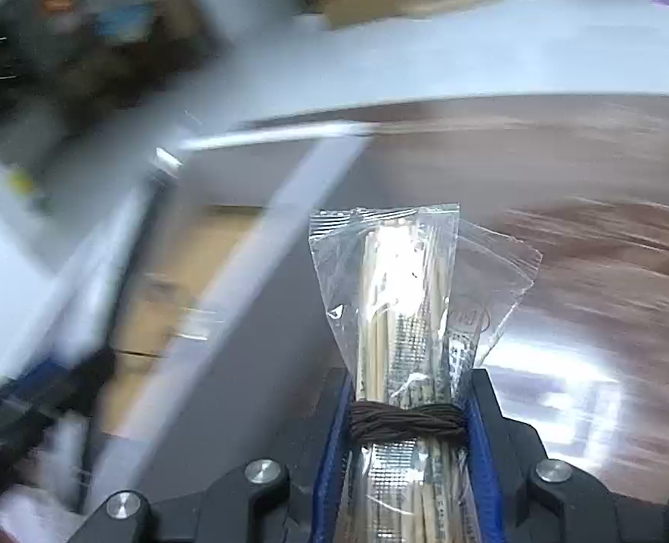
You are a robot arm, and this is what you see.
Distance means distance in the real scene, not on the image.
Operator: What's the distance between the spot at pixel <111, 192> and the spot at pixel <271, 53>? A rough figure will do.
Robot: Roughly 148 cm.
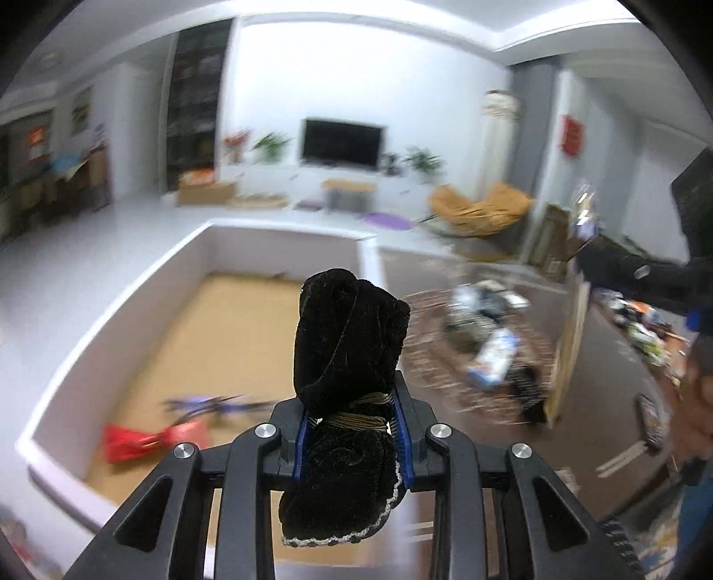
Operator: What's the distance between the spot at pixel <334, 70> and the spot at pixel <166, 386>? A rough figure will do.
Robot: Roughly 300 cm.
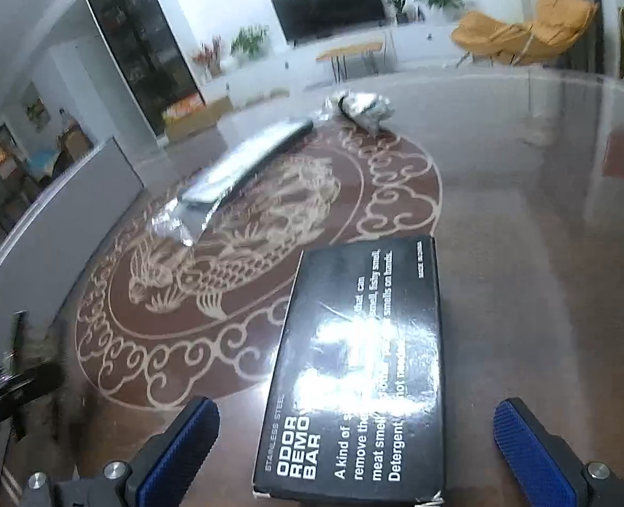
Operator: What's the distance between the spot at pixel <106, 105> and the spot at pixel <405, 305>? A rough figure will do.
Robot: Roughly 419 cm.
